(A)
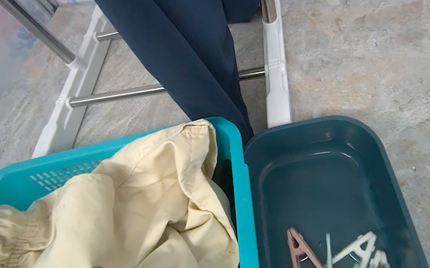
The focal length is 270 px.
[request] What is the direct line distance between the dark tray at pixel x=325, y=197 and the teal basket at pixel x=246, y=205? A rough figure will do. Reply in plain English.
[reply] The actual distance between the dark tray at pixel x=325, y=197 and the teal basket at pixel x=246, y=205 is close to 13 centimeters.
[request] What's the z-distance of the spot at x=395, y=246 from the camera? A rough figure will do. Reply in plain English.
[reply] The depth at the spot at x=395, y=246 is 28 centimeters.
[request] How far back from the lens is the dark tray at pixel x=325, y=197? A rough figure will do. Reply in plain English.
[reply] The z-distance from the camera to the dark tray at pixel x=325, y=197 is 34 centimeters.
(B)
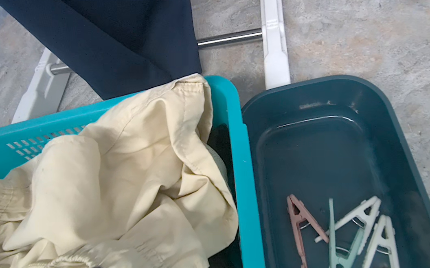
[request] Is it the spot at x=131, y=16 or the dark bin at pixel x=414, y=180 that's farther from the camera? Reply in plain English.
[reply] From the camera's viewpoint, the farther of the spot at x=131, y=16 and the dark bin at pixel x=414, y=180 is the spot at x=131, y=16.
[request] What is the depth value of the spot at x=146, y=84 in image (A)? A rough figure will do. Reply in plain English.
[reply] The camera sees the spot at x=146, y=84 in image (A) at a depth of 55 centimeters.
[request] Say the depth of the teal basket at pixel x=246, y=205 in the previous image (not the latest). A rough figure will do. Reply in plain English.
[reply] The z-distance from the camera to the teal basket at pixel x=246, y=205 in the previous image (not the latest) is 27 centimeters.
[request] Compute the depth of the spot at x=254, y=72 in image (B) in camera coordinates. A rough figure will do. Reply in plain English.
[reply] Looking through the camera, the spot at x=254, y=72 in image (B) is about 41 centimeters away.
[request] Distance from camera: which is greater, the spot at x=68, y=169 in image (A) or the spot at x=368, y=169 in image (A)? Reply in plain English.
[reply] When the spot at x=68, y=169 in image (A) and the spot at x=368, y=169 in image (A) are compared by camera distance, the farther is the spot at x=68, y=169 in image (A).
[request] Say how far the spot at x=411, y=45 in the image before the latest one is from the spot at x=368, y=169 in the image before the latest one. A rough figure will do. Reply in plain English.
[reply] A straight line from the spot at x=411, y=45 in the image before the latest one to the spot at x=368, y=169 in the image before the latest one would be 22 centimeters long.
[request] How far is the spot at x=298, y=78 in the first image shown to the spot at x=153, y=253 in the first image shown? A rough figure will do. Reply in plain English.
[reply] The segment joining the spot at x=298, y=78 in the first image shown and the spot at x=153, y=253 in the first image shown has a length of 32 centimeters.
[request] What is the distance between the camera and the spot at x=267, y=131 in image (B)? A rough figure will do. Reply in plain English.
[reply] The camera sees the spot at x=267, y=131 in image (B) at a depth of 35 centimeters.
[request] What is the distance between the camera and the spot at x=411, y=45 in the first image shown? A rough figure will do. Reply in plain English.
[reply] Seen from the camera, the spot at x=411, y=45 in the first image shown lies at a depth of 40 centimeters.
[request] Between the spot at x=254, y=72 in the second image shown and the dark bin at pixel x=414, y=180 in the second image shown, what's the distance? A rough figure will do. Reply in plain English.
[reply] The 3D distance between the spot at x=254, y=72 in the second image shown and the dark bin at pixel x=414, y=180 in the second image shown comes to 25 centimeters.
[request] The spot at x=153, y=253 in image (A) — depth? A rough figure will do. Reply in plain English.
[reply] Along the camera's viewing axis, the spot at x=153, y=253 in image (A) is 27 centimeters out.
